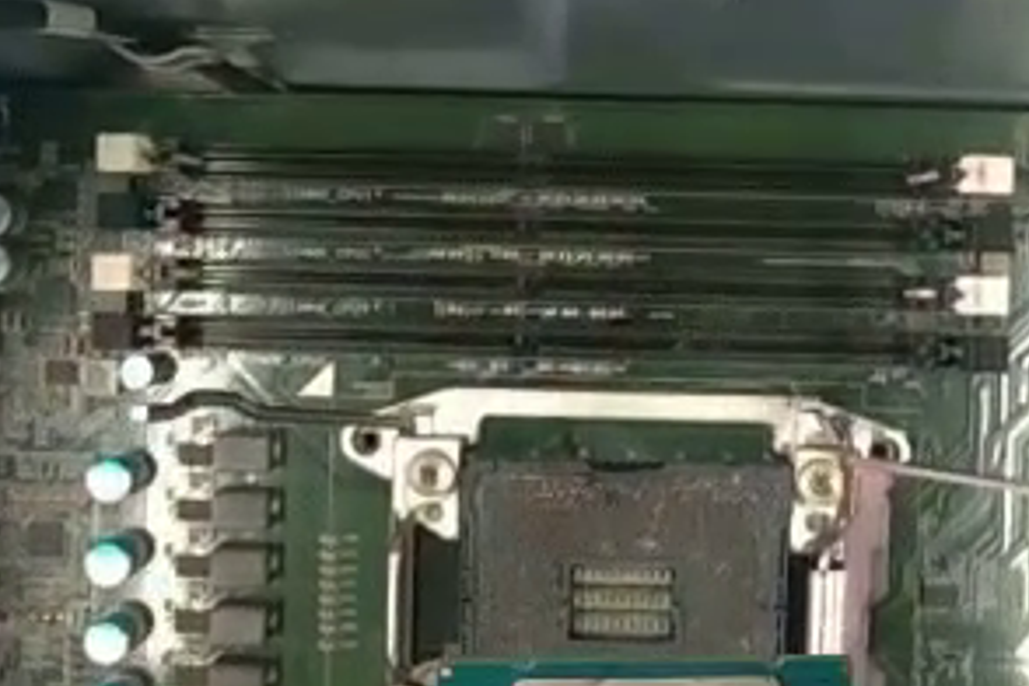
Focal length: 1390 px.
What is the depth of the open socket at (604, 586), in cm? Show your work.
Actual size ≈ 9.0 cm
Opposite edges: (390, 586), (887, 586)
Size in the image = 887 − 390 = 497 px
Depth = focal length × actual size / size in the image = 1390 × 9.0 / 497 = 25.2 cm
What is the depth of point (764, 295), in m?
0.251
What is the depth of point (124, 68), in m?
0.240
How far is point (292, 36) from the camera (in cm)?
21.1
